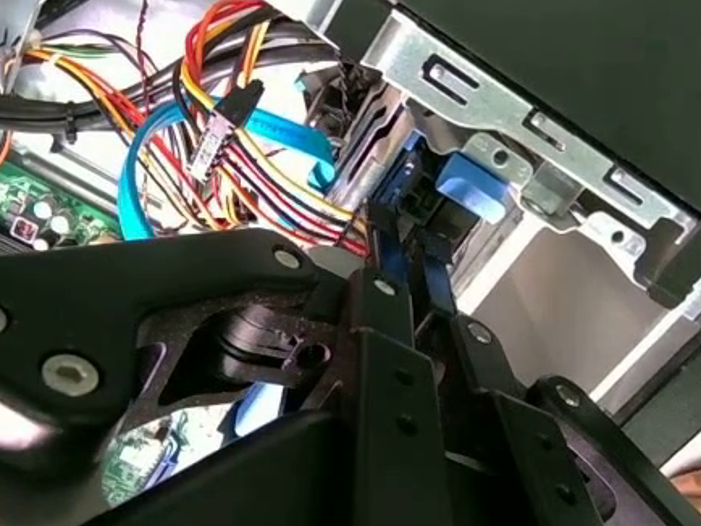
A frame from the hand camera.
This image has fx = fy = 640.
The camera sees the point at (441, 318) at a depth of 0.130 m.
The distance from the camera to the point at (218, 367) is 0.108 m.
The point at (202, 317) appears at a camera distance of 0.096 m.
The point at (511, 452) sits 0.088 m from the camera.
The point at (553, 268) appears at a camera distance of 0.264 m.
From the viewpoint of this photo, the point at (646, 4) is 0.121 m away.
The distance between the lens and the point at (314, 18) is 0.128 m.
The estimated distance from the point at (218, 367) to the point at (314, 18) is 0.071 m.
